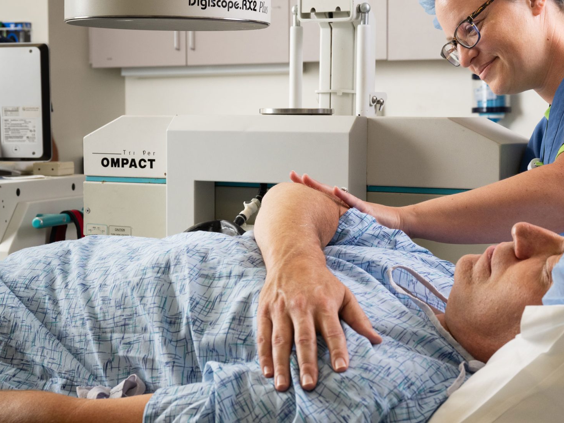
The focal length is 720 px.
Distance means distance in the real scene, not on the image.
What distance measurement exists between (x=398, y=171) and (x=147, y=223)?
56cm

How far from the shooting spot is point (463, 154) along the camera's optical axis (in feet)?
4.60

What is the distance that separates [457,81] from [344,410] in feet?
9.41

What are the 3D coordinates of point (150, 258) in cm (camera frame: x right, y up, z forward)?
(-19, -7, 104)

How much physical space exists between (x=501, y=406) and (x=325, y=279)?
0.26m

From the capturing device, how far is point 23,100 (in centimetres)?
208

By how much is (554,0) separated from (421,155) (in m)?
0.37

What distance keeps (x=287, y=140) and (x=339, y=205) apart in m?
0.21

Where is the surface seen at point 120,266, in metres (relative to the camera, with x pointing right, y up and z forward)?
(-0.24, -0.08, 1.06)

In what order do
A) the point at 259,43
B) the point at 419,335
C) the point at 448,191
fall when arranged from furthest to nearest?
the point at 259,43, the point at 448,191, the point at 419,335

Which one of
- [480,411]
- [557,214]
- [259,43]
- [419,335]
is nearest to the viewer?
[480,411]

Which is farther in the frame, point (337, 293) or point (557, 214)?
point (557, 214)

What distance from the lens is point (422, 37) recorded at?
10.6ft

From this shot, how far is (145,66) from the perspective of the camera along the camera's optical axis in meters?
3.78

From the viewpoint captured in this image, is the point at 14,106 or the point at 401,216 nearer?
the point at 401,216

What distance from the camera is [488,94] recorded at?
3.25 meters

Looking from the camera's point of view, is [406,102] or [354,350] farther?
[406,102]

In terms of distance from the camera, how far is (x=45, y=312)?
1030 millimetres

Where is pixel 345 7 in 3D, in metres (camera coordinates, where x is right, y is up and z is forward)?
(0.13, 0.42, 1.49)

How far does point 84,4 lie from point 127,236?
420mm

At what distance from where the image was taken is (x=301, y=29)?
5.25 ft

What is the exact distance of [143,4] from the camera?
1.24 metres

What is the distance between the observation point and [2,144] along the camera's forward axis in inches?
84.0
